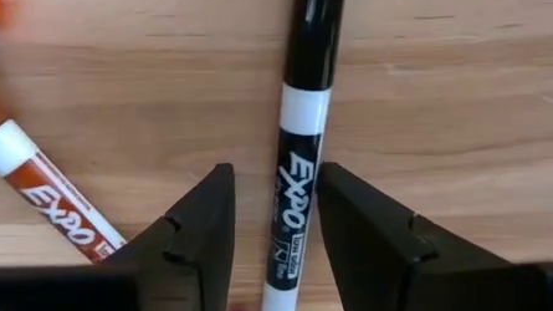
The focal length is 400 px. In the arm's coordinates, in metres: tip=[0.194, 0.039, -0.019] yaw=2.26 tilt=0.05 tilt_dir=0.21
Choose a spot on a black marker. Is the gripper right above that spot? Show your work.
Black marker: pixel (307, 73)
Spot straight below the gripper: (282, 178)
Offset right in the image: about 0.004 m
Offset up in the image: about 0.033 m
Image right, in the arm's axes = (cos(yaw), sin(yaw)) = (cos(2.26), sin(2.26)) = (-0.636, 0.772)
Image up, in the arm's axes = (-sin(yaw), cos(yaw)) = (-0.772, -0.636)
Move = offset right * image right + offset up * image up = 0.004 * (-0.636, 0.772) + 0.033 * (-0.772, -0.636) = (-0.028, -0.018) m
New position = tip + move = (0.194, 0.039) + (-0.028, -0.018) = (0.166, 0.021) m
Distance to move = sqrt((-0.028)^2 + (-0.018)^2) = 0.033 m
Lined up (within 0.02 m)? 0.033 >= 0.02, so no
